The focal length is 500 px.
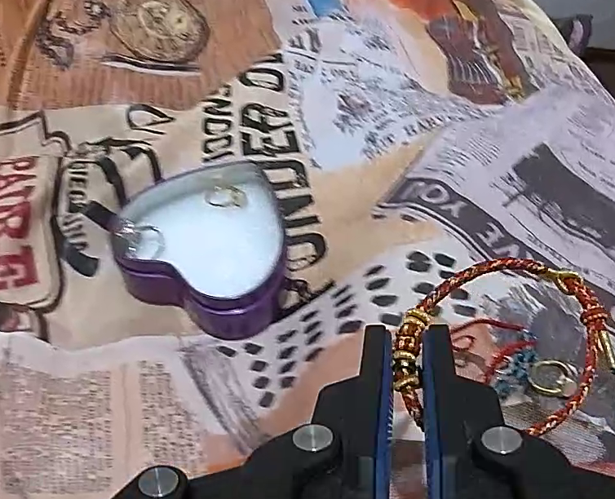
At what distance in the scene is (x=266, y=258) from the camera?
254mm

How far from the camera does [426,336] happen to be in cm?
11.9

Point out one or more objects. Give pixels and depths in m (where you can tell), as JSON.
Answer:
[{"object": "newspaper-print cover", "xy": [572, 179], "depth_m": 0.310}, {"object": "purple heart-shaped tin", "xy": [214, 251], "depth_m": 0.262}, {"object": "gold ring", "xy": [542, 376]}, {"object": "red-and-gold braided bracelet", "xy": [511, 286]}]

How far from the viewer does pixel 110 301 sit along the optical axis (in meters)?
0.268

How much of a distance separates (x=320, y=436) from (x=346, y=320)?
5.39 inches

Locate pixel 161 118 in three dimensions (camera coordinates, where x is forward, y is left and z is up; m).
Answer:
(0.475, 0.149, 0.126)

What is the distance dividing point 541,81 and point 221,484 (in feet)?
1.694

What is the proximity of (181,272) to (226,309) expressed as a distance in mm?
33

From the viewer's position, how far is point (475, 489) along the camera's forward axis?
0.071m

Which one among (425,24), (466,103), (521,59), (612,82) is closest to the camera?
(466,103)

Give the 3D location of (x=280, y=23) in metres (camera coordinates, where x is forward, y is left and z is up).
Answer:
(0.608, 0.044, 0.292)

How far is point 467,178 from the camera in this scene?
0.919ft

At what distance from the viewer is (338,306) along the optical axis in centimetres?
23.3

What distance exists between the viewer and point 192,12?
0.567 m

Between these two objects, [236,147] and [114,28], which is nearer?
[236,147]

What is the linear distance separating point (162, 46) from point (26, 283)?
0.354 meters

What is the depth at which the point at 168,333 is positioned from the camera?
25.5cm
